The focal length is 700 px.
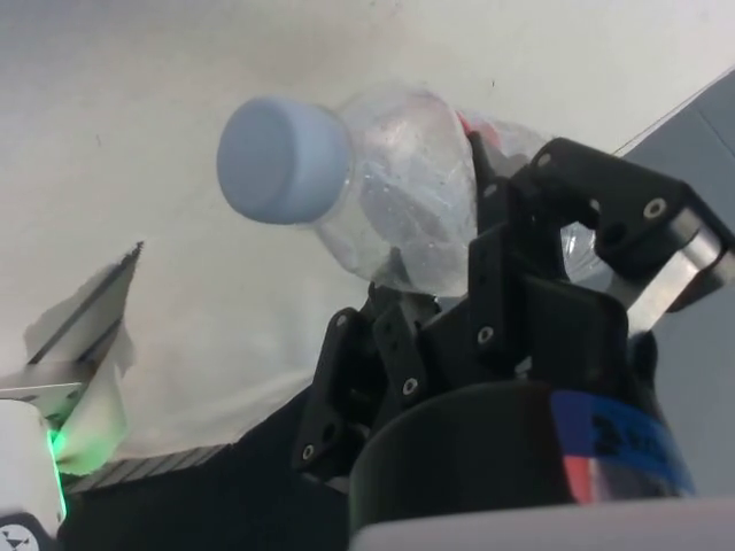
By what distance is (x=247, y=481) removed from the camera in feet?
3.280

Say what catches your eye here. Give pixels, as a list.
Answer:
- bottle (343, 183)

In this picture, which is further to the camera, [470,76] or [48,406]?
[48,406]

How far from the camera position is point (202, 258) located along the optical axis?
50.8 centimetres

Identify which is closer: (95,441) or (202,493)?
(95,441)

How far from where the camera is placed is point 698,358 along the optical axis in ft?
3.422

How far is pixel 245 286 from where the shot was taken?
1.899 feet

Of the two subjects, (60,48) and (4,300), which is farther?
(4,300)

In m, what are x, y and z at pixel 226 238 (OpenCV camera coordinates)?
(-0.101, -0.036, 0.498)

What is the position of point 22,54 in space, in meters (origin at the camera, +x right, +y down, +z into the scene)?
(-0.145, -0.097, 0.293)

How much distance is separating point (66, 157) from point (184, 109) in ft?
0.210

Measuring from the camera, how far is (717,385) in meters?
1.031

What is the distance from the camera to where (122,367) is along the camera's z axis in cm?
52.0

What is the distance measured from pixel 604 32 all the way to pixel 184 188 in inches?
11.98

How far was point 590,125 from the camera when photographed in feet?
2.007

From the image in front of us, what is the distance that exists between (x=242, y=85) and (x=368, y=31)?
7.3 cm

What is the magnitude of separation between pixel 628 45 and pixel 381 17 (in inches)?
9.34

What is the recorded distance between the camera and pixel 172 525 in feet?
3.239
